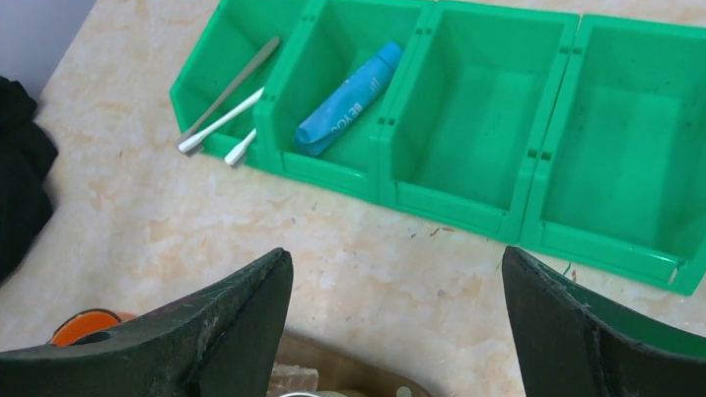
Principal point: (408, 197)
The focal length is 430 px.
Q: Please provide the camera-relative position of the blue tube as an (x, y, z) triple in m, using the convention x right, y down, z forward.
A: (-0.057, -0.100, 0.422)
